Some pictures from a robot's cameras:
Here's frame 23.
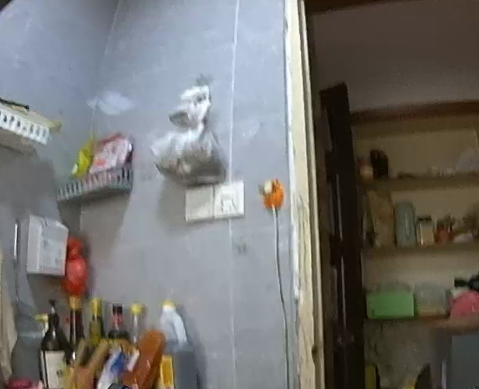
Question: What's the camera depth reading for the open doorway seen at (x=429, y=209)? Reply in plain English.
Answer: The distance between the lens and the open doorway seen at (x=429, y=209) is 2008 mm.

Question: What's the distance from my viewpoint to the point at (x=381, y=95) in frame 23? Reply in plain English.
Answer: Looking through the camera, the point at (x=381, y=95) in frame 23 is about 2169 mm away.

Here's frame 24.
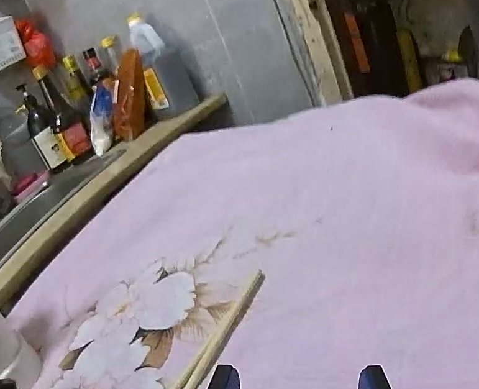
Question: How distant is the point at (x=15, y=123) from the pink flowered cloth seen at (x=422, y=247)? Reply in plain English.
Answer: The Euclidean distance from the pink flowered cloth seen at (x=422, y=247) to the point at (x=15, y=123) measures 1075 mm.

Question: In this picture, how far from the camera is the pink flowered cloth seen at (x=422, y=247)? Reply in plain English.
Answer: Seen from the camera, the pink flowered cloth seen at (x=422, y=247) lies at a depth of 186 mm.

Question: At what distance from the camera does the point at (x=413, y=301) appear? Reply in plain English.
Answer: The range from the camera to the point at (x=413, y=301) is 159 mm.

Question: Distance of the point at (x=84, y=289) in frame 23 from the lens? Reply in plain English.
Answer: In camera coordinates, the point at (x=84, y=289) in frame 23 has a depth of 1114 mm.

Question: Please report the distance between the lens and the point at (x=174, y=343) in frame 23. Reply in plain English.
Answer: In camera coordinates, the point at (x=174, y=343) in frame 23 has a depth of 863 mm.

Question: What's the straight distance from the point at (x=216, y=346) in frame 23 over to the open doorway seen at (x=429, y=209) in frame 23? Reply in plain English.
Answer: Going straight from the point at (x=216, y=346) in frame 23 to the open doorway seen at (x=429, y=209) in frame 23 covers 1624 mm.

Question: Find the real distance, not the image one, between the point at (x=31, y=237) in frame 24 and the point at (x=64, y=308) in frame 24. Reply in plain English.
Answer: The real-world distance between the point at (x=31, y=237) in frame 24 and the point at (x=64, y=308) in frame 24 is approximately 306 mm.

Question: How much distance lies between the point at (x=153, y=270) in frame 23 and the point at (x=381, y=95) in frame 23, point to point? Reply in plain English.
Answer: Measured point to point, the point at (x=153, y=270) in frame 23 and the point at (x=381, y=95) in frame 23 are 1772 mm apart.

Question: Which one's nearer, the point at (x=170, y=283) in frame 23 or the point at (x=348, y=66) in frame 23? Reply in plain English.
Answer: Depth-wise, of the point at (x=170, y=283) in frame 23 and the point at (x=348, y=66) in frame 23, the nearer is the point at (x=170, y=283) in frame 23.

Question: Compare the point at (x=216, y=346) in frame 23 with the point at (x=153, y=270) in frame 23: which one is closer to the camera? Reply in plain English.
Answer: Of the two, the point at (x=216, y=346) in frame 23 and the point at (x=153, y=270) in frame 23, the one nearest the camera is the point at (x=216, y=346) in frame 23.

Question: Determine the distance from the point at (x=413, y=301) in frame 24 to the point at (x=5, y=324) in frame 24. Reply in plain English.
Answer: The vector from the point at (x=413, y=301) in frame 24 to the point at (x=5, y=324) in frame 24 has a length of 281 mm.

